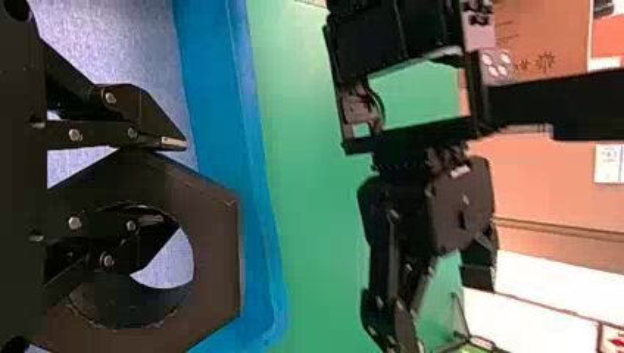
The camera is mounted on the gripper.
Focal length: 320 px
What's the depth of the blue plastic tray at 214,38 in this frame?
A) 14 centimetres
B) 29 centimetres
B
